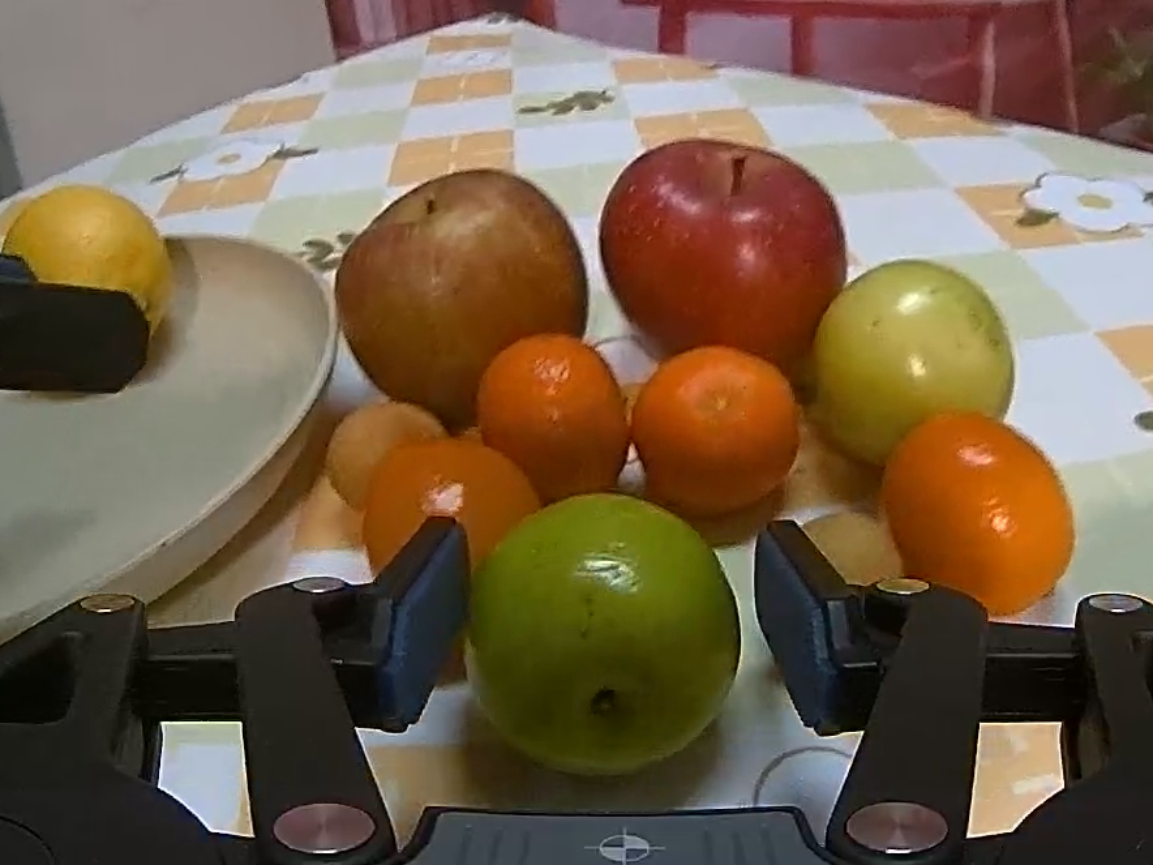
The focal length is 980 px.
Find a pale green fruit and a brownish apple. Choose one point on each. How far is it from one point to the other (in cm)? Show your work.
Pale green fruit: at (913, 359), depth ≈ 21.1 cm
Brownish apple: at (459, 291), depth ≈ 23.5 cm
Difference across the image ≈ 10.6 cm
Depth difference = 23.5 - 21.1 = 2.4 cm
Total distance = √(difference across the image² + depth difference²) = √(10.6² + 2.4²) = 10.9 cm
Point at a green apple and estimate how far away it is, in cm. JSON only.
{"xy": [603, 633], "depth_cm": 13.2}
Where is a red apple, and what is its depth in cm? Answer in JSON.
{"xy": [724, 232], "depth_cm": 23.8}
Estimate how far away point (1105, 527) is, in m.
0.206
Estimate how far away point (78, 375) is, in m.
0.164
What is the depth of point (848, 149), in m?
0.419
